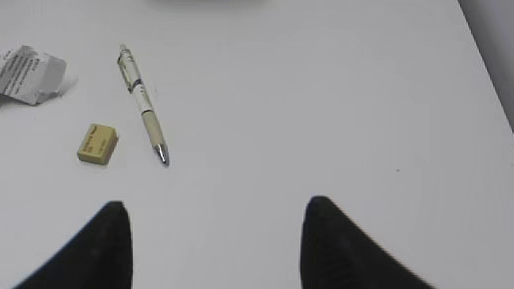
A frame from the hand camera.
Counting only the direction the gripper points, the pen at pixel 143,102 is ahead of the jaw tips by 309 mm.
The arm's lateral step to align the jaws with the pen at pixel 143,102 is 62 mm left.
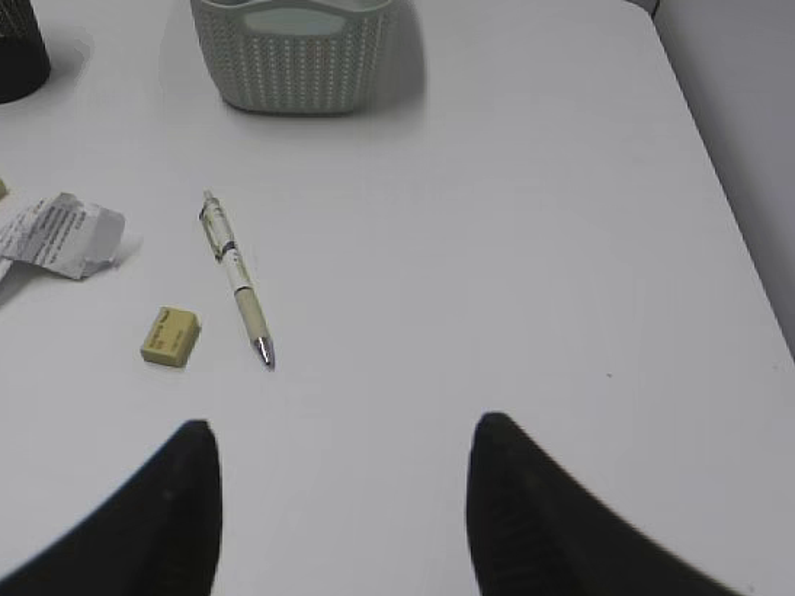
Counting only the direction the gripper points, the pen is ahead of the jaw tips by 307 mm.
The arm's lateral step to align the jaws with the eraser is 95 mm left.
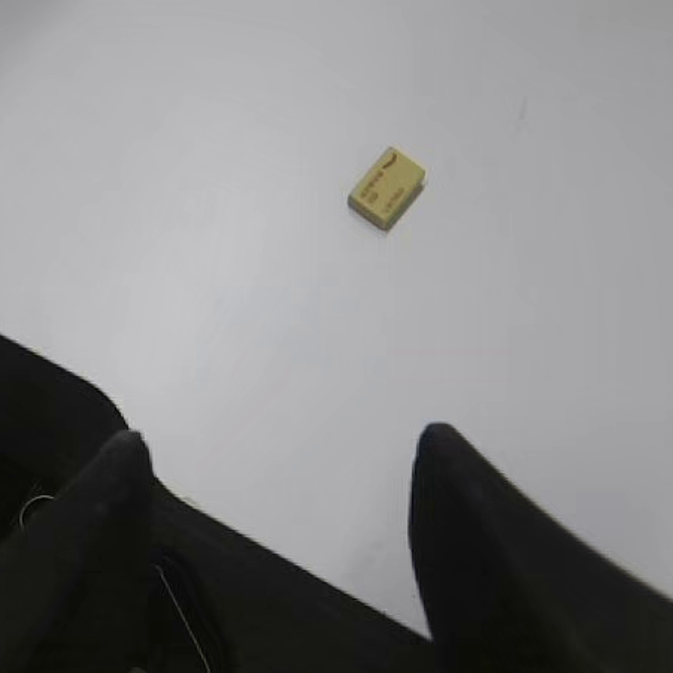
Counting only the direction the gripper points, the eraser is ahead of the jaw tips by 226 mm.
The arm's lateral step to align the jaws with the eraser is 50 mm right.
